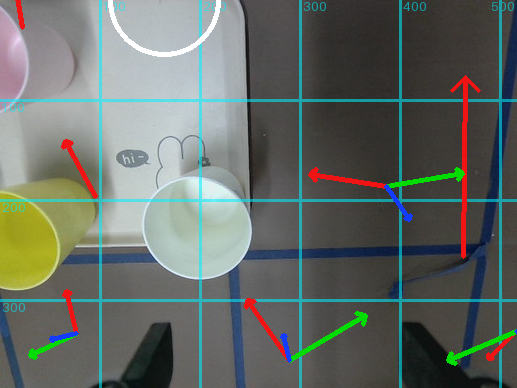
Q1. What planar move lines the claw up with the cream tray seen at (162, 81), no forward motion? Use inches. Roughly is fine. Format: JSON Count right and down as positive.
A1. {"right_in": -4, "down_in": -5}

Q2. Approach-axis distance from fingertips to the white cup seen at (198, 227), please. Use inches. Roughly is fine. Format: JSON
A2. {"value_in": 7}

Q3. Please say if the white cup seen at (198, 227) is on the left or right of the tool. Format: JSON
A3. {"value": "left"}

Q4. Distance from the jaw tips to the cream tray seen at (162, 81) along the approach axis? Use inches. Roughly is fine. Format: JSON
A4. {"value_in": 7}

